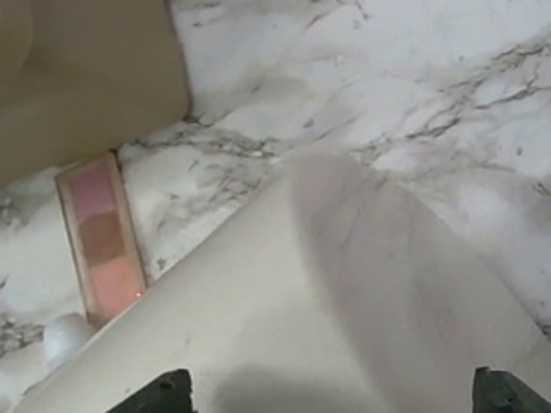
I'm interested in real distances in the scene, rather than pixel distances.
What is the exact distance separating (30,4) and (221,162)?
14.9cm

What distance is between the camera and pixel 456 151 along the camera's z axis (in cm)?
38.9

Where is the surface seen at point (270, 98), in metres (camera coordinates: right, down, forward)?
(-0.002, -0.064, 0.447)

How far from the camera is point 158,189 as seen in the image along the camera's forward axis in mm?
478

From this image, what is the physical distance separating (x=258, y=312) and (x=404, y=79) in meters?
0.275

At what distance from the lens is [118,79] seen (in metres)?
0.398

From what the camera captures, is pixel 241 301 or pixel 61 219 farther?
pixel 61 219

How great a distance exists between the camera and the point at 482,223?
377mm

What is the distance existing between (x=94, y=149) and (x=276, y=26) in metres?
0.140

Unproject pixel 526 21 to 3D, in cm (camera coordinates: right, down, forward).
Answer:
(13.2, -9.8, 38.0)

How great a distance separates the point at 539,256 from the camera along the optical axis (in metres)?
0.361

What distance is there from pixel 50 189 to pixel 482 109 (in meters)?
0.300

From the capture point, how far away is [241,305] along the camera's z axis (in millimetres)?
165

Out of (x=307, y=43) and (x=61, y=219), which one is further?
(x=61, y=219)

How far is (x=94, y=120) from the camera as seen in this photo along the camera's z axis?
0.428m

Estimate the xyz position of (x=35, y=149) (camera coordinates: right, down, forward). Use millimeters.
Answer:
(-143, -33, 460)

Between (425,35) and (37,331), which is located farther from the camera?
(37,331)

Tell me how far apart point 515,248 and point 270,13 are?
20.6 centimetres

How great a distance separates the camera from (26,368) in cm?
51.4

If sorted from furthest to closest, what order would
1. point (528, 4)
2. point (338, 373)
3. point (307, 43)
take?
point (307, 43) → point (528, 4) → point (338, 373)

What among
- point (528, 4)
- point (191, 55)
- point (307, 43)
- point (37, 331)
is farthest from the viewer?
point (37, 331)

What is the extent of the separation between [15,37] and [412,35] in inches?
8.09

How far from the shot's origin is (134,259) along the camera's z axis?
473mm
